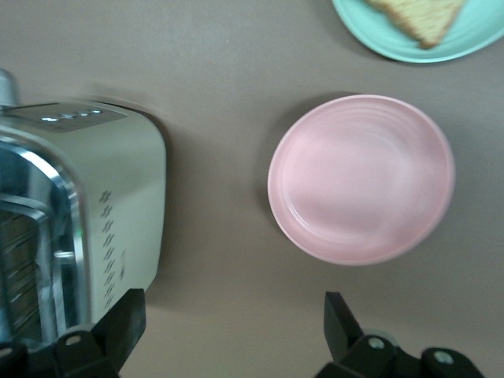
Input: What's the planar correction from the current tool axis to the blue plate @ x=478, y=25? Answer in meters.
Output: 0.221 meters right; 0.208 meters up
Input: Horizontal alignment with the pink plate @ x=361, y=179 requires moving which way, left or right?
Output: right
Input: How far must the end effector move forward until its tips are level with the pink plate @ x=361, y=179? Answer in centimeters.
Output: 20.2 centimeters
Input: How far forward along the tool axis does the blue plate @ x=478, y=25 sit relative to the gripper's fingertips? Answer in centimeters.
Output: 14.1 centimeters
